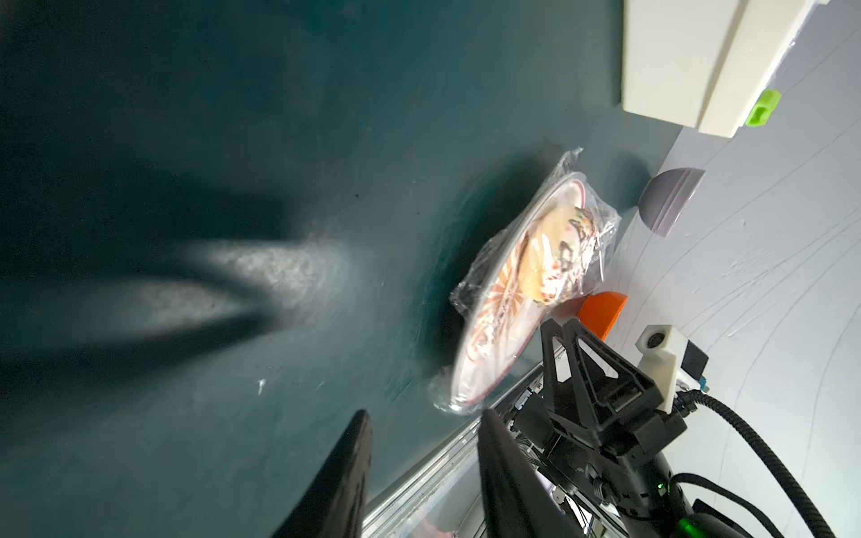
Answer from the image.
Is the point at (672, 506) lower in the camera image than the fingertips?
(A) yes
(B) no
A
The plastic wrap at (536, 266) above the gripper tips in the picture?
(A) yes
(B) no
A
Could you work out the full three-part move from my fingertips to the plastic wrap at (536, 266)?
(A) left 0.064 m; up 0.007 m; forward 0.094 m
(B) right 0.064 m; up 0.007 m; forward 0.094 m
B
